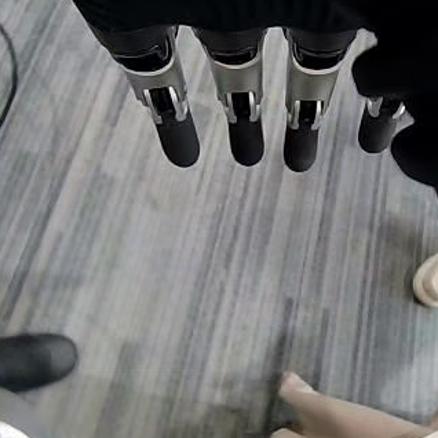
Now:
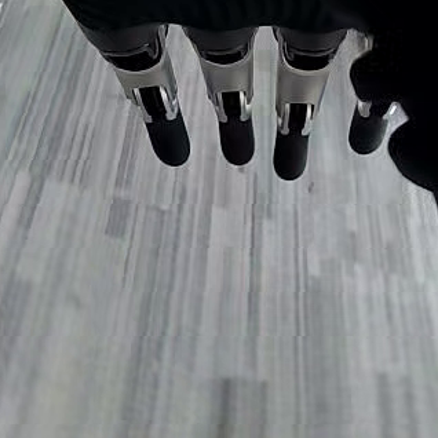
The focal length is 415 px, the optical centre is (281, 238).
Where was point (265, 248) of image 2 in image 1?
[342, 175]
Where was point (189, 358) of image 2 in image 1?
[255, 273]
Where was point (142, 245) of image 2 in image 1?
[219, 157]
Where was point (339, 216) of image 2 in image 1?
hidden
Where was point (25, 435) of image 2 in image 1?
[101, 316]
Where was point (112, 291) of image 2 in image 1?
[187, 197]
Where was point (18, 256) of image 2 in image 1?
[104, 153]
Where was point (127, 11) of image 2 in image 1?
on the gripper
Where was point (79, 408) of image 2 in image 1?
[149, 300]
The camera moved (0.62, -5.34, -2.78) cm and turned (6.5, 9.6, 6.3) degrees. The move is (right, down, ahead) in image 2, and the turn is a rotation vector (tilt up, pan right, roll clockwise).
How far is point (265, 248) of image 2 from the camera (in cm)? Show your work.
Same point in image 1: (342, 175)
Lens distortion: small
Without the rotation = (342, 175) rotated by (-6.5, -9.6, -6.3) degrees = (267, 221)
Disparity in y = 221 − 248 = -27 px
Pixels from centre = 221 − 238 = -17 px
Depth = (focal length × move down − pixels from centre × move ahead) ÷ disparity = (415 × (-5.34) − (-17) × (-2.78)) ÷ (-27) = (-2216.1 − 47.26) ÷ (-27) = -2263.36 ÷ (-27) = 83.8 cm
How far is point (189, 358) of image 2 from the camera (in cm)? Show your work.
Same point in image 1: (255, 273)
Lens distortion: small
Without the rotation = (255, 273) rotated by (-6.5, -9.6, -6.3) degrees = (190, 329)
Disparity in y = 329 − 358 = -29 px
Pixels from centre = 329 − 238 = 91 px
Depth = (focal length × move down − pixels from centre × move ahead) ÷ disparity = (415 × (-5.34) − 91 × (-2.78)) ÷ (-29) = (-2216.1 − (-252.98)) ÷ (-29) = -1963.12 ÷ (-29) = 67.7 cm
